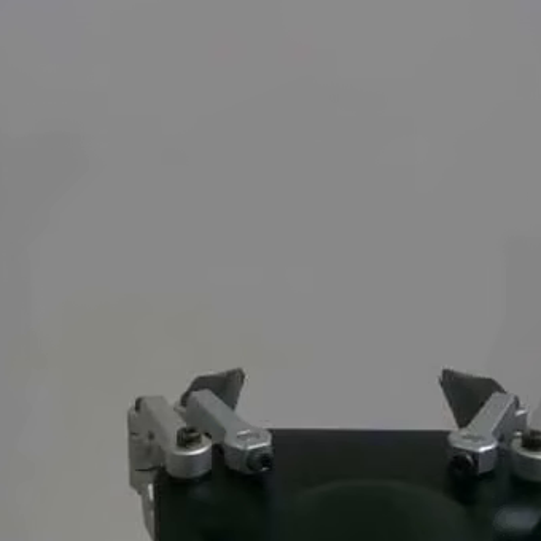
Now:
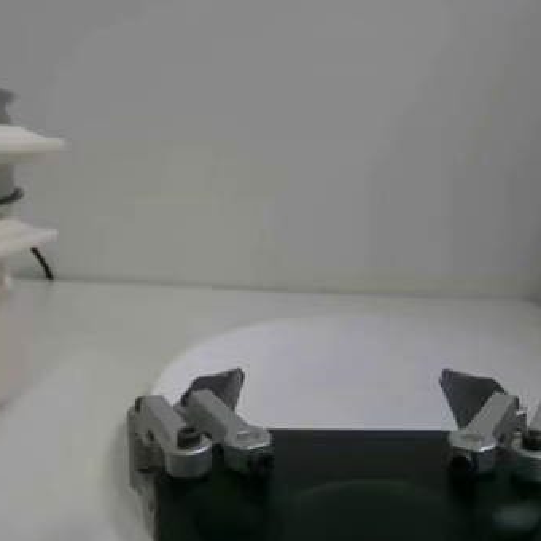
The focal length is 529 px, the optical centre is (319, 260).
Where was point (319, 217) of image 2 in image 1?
out of view
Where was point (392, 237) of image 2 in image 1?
out of view
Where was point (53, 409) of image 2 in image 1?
out of view
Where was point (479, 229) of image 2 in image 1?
out of view
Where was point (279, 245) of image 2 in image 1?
out of view
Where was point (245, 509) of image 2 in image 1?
on the gripper
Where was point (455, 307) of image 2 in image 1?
out of view
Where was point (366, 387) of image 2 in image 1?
out of view
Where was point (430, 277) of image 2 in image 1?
out of view
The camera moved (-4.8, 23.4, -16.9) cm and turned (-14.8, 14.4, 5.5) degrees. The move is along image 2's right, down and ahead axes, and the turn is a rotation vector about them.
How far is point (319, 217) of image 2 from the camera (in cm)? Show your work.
In image 1: out of view, so can't triangulate
Depth by eye ~ 67.7 cm
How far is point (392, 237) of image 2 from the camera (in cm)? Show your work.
In image 1: out of view, so can't triangulate
Depth by eye ~ 68.8 cm
